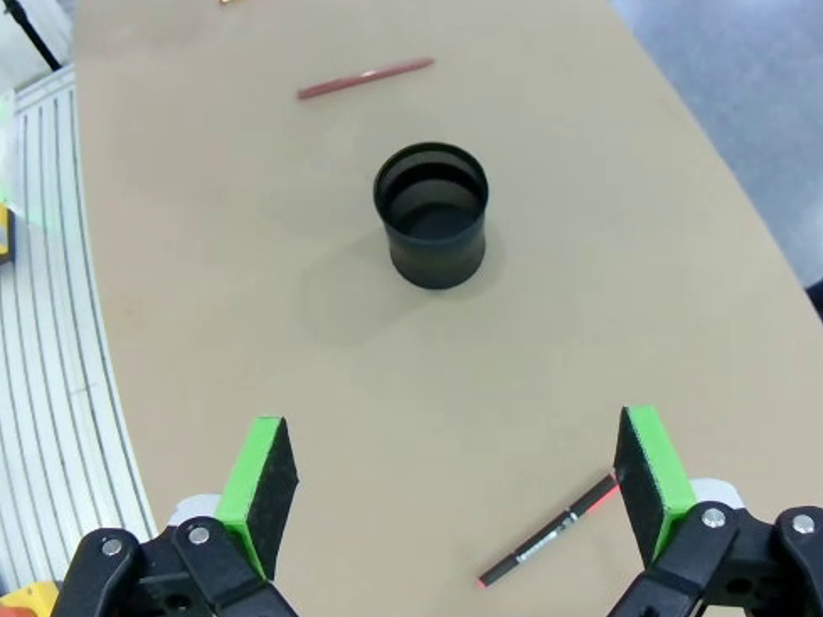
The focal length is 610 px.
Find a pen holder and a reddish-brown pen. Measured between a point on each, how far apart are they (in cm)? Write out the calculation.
Pen holder: at (431, 189), depth ≈ 48.8 cm
Reddish-brown pen: at (408, 66), depth ≈ 60.1 cm
Offset in the image plane ≈ 14.1 cm
Depth offset = 60.1 - 48.8 = 11.3 cm
Distance = √(offset in the image plane² + depth offset²) = √(14.1² + 11.3²) = 18.1 cm
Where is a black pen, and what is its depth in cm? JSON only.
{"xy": [509, 565], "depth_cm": 41.3}
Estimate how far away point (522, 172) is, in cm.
55.0
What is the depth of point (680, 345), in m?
0.481
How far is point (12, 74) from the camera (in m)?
1.476
